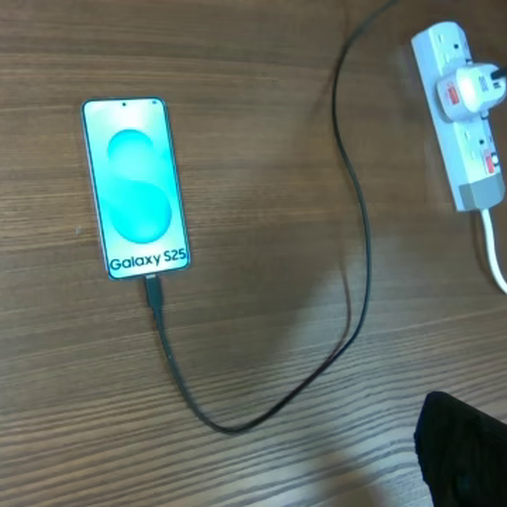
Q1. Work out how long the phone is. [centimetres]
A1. Roughly 14.4 cm at its longest.

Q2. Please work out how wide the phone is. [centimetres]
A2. Something like 6.9 cm.

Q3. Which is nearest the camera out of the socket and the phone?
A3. It looks like the phone is nearer.

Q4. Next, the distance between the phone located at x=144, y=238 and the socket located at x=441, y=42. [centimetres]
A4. 39.1 cm

